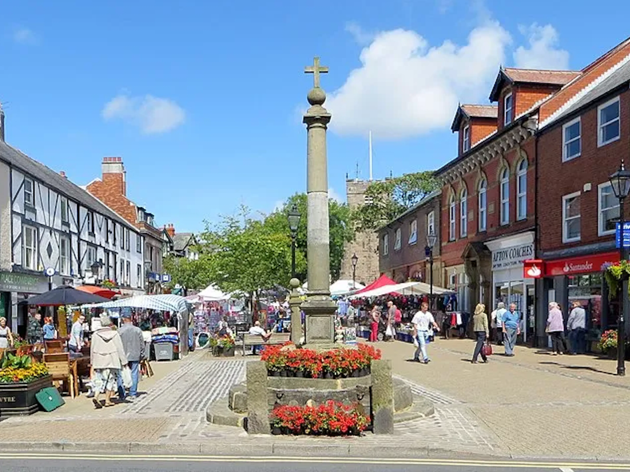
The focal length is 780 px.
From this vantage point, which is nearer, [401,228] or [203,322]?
[203,322]

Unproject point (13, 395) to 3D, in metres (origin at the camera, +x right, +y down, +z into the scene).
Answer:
(-4.94, 2.61, 12.80)

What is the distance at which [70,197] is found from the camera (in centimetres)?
3721

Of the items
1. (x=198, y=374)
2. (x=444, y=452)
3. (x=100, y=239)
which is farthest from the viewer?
(x=100, y=239)

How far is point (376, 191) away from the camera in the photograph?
72.9 meters

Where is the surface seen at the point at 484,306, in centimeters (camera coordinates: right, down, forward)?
(541, 226, 2494)

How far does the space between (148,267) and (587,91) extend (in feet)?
124

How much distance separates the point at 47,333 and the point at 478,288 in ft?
61.6

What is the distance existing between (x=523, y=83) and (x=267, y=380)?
2376 centimetres

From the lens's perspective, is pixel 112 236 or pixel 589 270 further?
pixel 112 236

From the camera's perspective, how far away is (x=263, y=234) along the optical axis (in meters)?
51.9

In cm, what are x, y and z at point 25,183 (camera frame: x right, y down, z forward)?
(-1161, -211, 3125)

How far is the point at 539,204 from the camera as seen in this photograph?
28776 mm

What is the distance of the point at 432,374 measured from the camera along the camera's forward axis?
18.8 m

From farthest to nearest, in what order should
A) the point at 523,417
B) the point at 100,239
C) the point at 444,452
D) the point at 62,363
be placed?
the point at 100,239
the point at 62,363
the point at 523,417
the point at 444,452

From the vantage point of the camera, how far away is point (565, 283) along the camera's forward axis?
2660 cm

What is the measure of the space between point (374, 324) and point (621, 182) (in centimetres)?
1691

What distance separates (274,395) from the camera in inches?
419

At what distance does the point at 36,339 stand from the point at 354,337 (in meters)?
12.7

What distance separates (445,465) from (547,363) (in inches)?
527

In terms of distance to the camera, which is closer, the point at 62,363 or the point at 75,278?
the point at 62,363

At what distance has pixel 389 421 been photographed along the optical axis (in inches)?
411

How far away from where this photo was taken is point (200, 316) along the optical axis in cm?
4237
